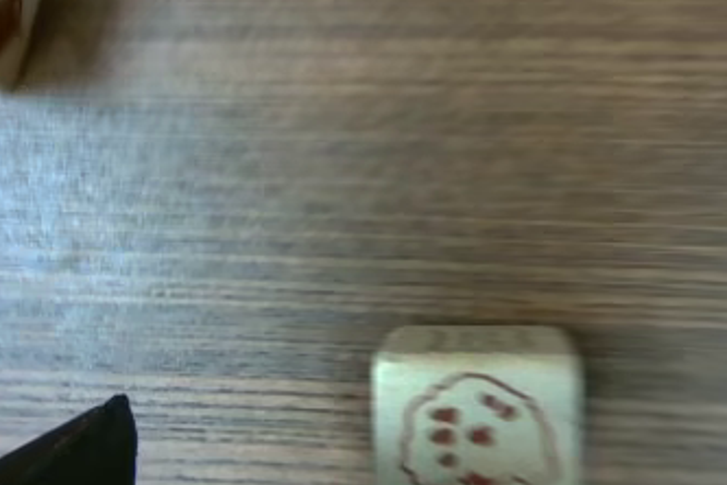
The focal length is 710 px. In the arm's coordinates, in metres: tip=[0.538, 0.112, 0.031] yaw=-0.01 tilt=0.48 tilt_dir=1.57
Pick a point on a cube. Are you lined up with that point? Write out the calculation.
Cube: at (477, 385)
Where the gripper would land: (466, 420)
Offset right in the picture ≈ 0.002 m
Offset up in the picture ≈ 0.005 m
Picture right, in the arm's axes = (cos(yaw), sin(yaw)) = (cos(-0.01), sin(-0.01)) = (1.000, -0.010)
Picture up, in the arm's axes = (-sin(yaw), cos(yaw)) = (0.010, 1.000)
Move = offset right × picture right + offset up × picture up = 0.002 × (1.000, -0.010) + 0.005 × (0.010, 1.000) = (0.002, 0.005) m
Goal = tip + move = (0.538, 0.112) + (0.002, 0.005) = (0.540, 0.117) m
Distance to move = √(0.002² + 0.005²) = 0.005 m
Lined up (within 0.02 m)? 0.005 < 0.02, so yes
